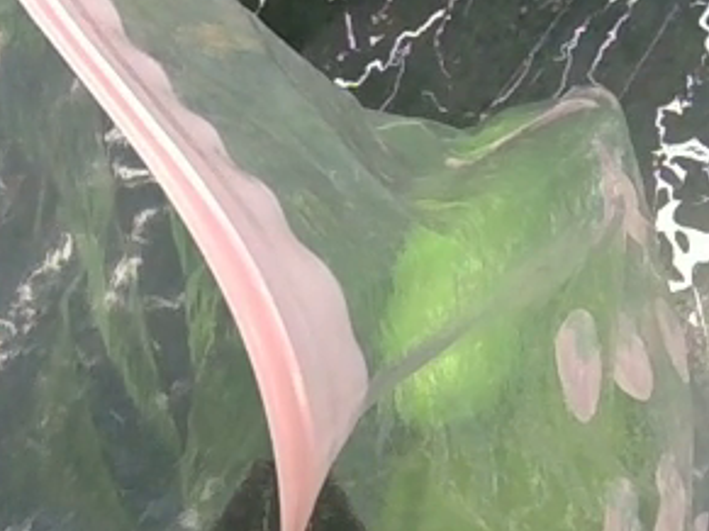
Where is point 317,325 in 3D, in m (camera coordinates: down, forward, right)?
(0.005, 0.087, -0.003)

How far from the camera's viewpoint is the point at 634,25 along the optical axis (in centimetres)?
44.8

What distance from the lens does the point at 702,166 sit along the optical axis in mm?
431

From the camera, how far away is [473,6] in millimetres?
467

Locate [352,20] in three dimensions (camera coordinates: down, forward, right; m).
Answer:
(-0.108, 0.480, -0.002)

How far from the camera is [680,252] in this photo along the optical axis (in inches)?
16.80

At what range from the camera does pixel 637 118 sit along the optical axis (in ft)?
1.445

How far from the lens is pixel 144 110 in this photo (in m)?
0.084

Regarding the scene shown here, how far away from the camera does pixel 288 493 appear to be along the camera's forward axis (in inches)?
4.45

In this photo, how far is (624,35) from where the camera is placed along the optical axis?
17.65 inches

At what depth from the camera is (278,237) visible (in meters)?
0.087
